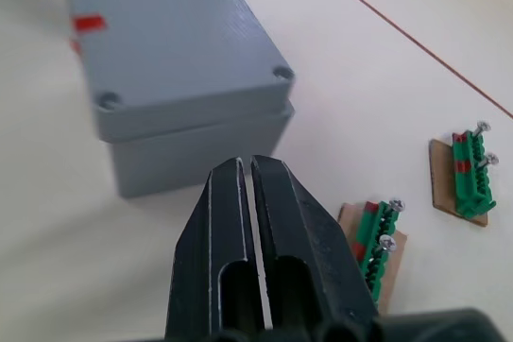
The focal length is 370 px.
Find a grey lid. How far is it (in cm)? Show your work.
Location: (179, 55)
Opposite edges: (83, 62), (262, 28)
Size in the image = √((262 − 83)² + (62 − 28)²) = 182 px
Physical size ≈ 6.7 cm
Distance from the camera = focal length × physical size / size in the image = 370 × 6.7 / 182 = 13.6 cm
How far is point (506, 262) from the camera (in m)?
0.179
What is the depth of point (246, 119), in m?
0.136
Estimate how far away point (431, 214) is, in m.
0.184
